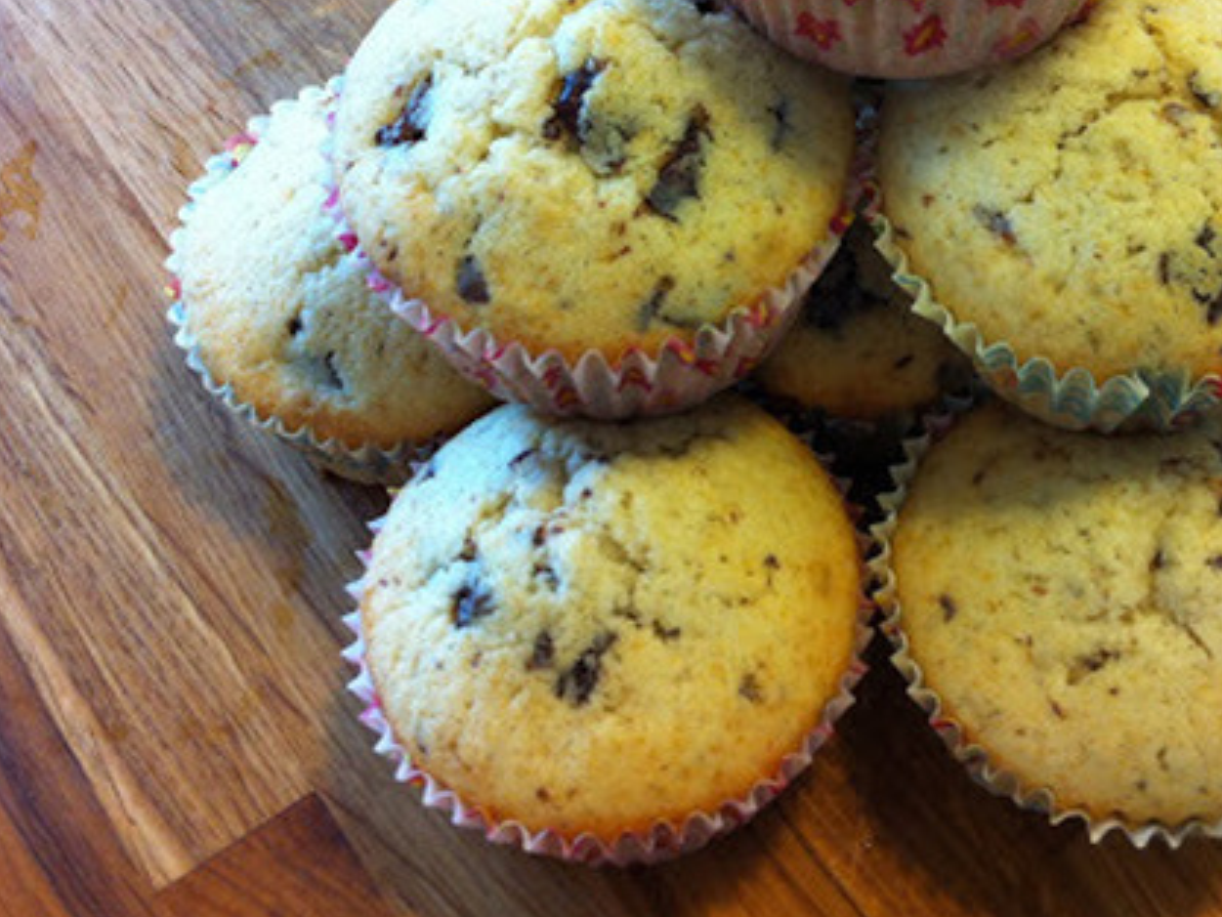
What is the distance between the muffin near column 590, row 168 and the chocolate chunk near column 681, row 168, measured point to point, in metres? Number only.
0.012
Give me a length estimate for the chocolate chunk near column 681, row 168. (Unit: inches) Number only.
0.6
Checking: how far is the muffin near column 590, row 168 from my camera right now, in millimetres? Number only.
288
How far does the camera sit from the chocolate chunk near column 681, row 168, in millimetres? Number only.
290
